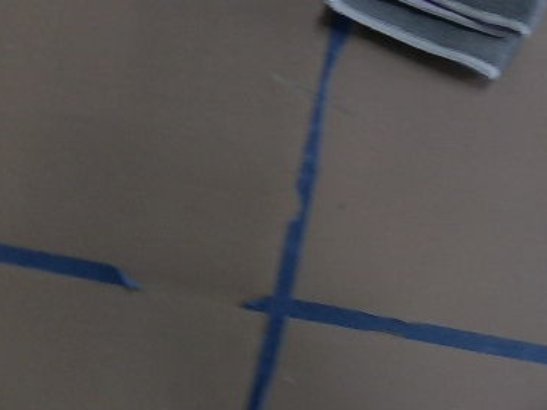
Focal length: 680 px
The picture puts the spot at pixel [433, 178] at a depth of 35.5 centimetres.
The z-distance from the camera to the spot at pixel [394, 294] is 35.8 centimetres.
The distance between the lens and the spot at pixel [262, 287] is 36.4 centimetres.
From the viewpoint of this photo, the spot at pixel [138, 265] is 36.9 centimetres away.
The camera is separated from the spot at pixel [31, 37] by 37.0 centimetres.
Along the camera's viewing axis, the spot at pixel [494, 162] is 35.2 centimetres out.
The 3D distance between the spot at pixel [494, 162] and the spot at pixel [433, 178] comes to 3.4 centimetres.
